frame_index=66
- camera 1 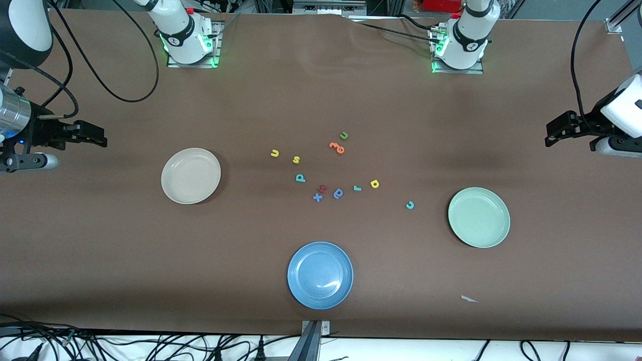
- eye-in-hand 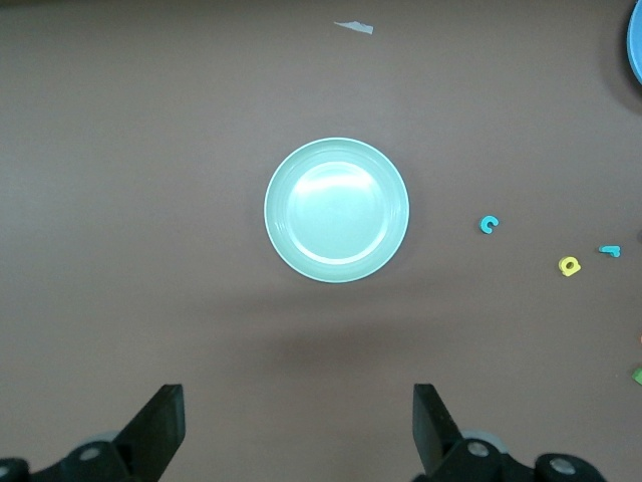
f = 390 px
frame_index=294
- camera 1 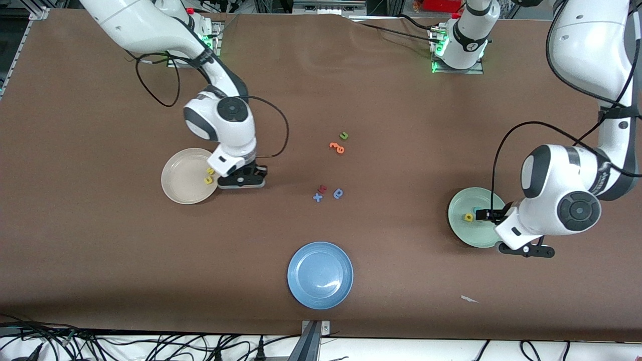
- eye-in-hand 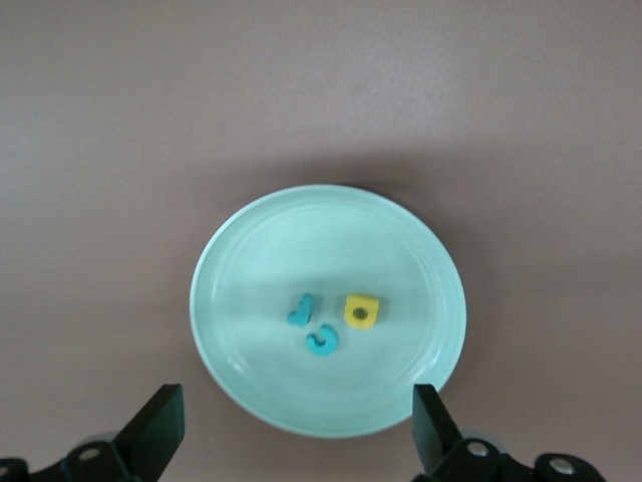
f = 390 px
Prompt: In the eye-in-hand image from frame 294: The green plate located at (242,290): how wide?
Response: 7.7 in

